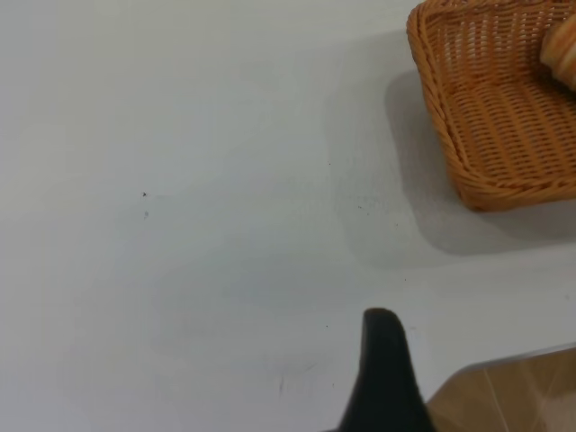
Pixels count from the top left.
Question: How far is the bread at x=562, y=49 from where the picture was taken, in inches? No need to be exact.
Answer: Approx. 19 in.

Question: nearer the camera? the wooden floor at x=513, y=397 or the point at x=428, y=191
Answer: The point at x=428, y=191.

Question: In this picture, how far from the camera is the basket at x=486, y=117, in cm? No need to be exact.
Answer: Approx. 50 cm.

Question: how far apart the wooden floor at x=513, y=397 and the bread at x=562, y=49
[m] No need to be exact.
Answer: Approx. 1.09 m.

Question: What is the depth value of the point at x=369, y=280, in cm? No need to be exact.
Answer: Approx. 45 cm.

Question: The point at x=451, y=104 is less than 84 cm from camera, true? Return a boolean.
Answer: True

